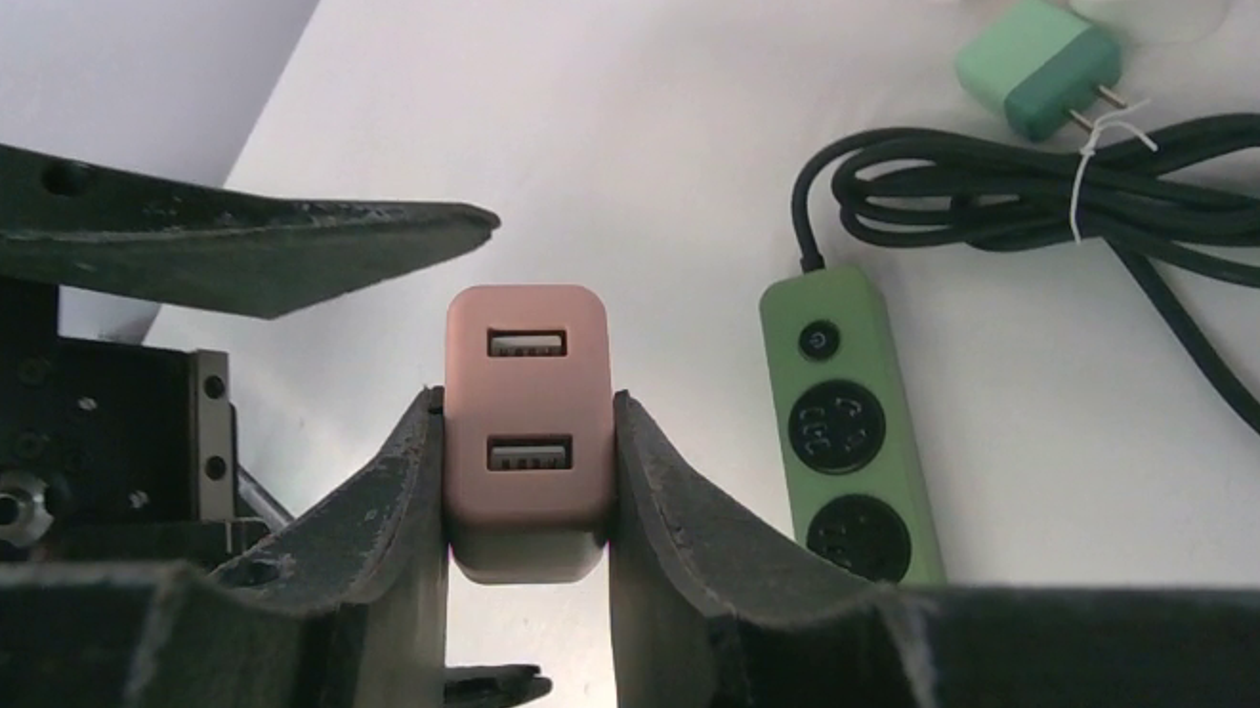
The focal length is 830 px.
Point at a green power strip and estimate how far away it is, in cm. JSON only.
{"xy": [861, 512], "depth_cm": 30.0}
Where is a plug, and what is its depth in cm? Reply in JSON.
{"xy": [1041, 63], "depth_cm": 31.5}
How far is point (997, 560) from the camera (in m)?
0.297
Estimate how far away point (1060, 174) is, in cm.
29.8
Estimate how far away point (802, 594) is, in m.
0.069
